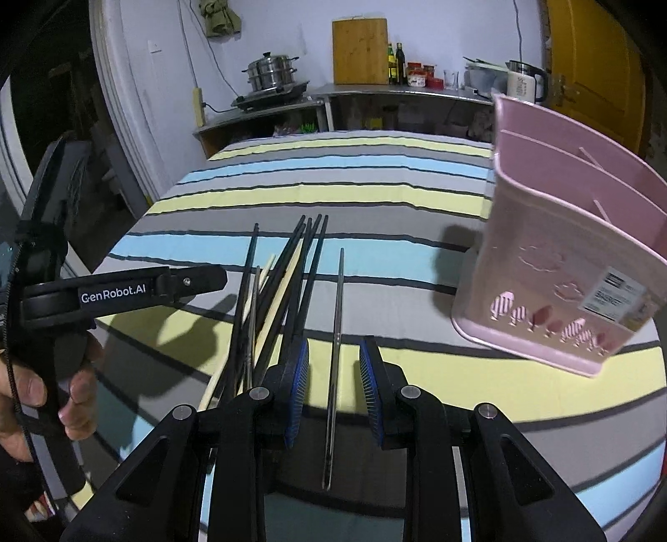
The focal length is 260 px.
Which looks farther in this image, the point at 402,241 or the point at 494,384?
the point at 402,241

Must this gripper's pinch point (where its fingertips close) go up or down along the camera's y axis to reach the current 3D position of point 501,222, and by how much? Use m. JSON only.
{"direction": "up", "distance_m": 0.062}

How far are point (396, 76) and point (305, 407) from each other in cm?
155.1

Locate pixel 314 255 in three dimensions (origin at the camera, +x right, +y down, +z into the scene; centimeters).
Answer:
(-1.4, -2.1, 22.5)

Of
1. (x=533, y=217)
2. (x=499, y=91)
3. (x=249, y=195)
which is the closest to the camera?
(x=533, y=217)

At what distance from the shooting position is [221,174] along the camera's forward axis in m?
0.408

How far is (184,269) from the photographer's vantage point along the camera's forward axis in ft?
0.477

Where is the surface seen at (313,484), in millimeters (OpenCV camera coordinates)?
(-10, 111, 106)

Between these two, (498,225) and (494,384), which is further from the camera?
(494,384)

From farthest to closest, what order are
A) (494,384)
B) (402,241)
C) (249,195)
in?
(249,195), (402,241), (494,384)

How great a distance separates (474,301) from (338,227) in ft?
0.488

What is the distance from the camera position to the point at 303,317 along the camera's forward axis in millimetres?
184

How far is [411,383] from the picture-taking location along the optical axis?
0.457 feet

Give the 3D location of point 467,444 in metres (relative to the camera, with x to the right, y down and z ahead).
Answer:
(0.043, 0.052, 0.060)

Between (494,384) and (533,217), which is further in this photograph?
(494,384)

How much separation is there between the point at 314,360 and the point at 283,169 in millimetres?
314

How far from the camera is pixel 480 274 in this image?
12.6cm

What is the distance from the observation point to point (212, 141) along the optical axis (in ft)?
3.980

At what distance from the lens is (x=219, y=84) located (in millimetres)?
1127

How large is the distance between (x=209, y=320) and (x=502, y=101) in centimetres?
27.6

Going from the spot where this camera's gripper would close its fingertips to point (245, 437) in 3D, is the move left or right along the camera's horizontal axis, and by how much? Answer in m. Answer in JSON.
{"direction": "left", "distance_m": 0.024}

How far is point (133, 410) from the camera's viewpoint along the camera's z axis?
0.140 meters

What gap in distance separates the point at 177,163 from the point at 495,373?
4.816 feet

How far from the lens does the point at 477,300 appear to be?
0.449 ft

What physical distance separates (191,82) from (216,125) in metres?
0.335

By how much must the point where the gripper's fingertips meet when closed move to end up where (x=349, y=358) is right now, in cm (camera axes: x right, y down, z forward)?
(1.0, 1.3, 2.8)

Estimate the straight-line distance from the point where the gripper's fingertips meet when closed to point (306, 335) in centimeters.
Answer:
4.8
